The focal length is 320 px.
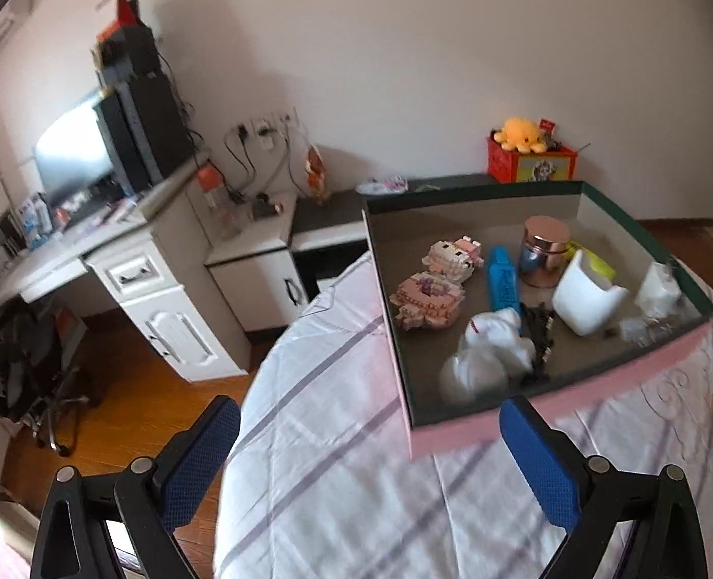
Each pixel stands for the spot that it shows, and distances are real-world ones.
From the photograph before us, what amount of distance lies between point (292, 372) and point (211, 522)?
0.905 metres

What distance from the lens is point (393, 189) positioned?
44.49 inches

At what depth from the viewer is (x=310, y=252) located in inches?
39.01

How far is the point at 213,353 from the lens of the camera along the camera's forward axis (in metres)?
1.018

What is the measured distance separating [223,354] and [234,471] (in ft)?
3.062

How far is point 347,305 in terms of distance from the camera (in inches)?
11.13

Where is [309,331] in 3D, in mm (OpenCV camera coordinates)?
(-40, 35, 266)

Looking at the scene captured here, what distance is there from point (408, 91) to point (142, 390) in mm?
1635

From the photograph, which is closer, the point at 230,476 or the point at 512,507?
the point at 512,507

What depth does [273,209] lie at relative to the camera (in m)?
1.067

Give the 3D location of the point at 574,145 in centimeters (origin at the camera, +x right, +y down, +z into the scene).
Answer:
(100.1, -68.7, 109.7)

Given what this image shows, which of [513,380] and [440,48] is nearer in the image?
[513,380]

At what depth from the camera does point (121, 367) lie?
1.252 metres

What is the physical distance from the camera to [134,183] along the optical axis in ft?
2.528

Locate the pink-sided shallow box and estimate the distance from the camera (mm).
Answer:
(554,406), 149 mm

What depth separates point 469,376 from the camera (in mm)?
159

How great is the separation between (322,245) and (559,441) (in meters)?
0.929

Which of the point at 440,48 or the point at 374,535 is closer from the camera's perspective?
the point at 374,535
